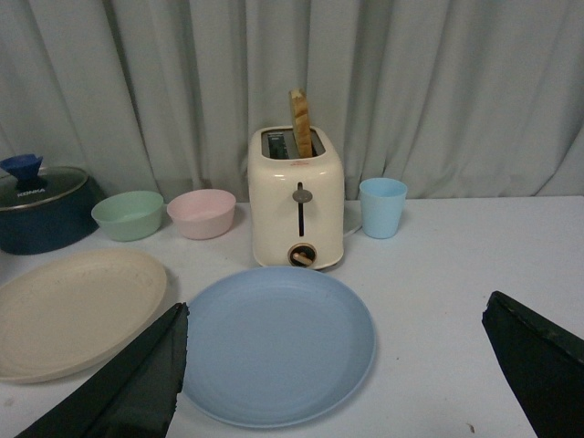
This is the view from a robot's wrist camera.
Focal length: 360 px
How far does the blue plate seen at (278, 342) lie from the point of view of this shot?
Answer:
413 mm
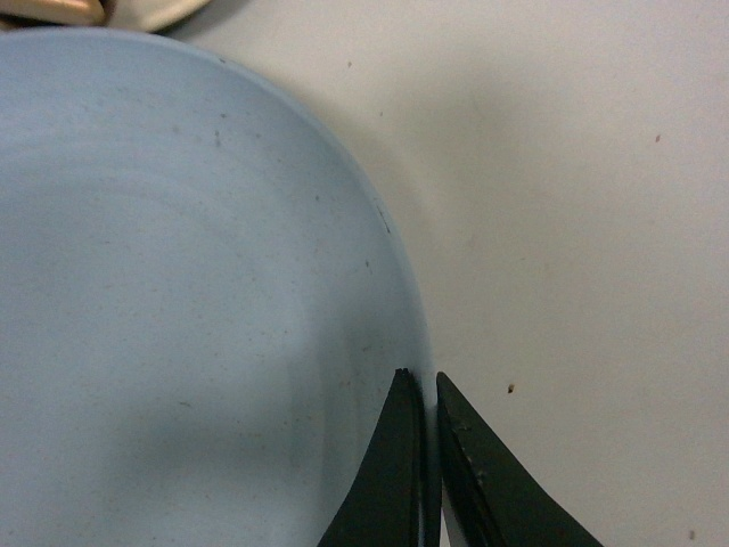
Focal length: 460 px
How far does the blue plate seen at (171, 286) lie from the point of view of this shot?
Answer:
128 mm
